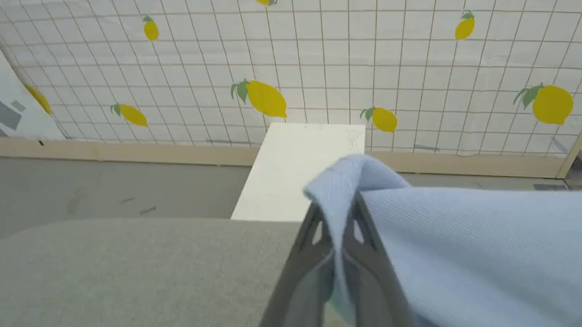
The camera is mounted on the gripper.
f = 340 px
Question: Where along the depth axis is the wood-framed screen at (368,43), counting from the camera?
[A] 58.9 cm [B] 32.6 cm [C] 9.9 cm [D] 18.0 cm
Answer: [A] 58.9 cm

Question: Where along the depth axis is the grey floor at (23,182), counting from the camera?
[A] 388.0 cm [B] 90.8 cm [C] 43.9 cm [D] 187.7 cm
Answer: [B] 90.8 cm

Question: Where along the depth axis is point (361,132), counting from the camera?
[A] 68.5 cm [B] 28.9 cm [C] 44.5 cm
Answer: [A] 68.5 cm

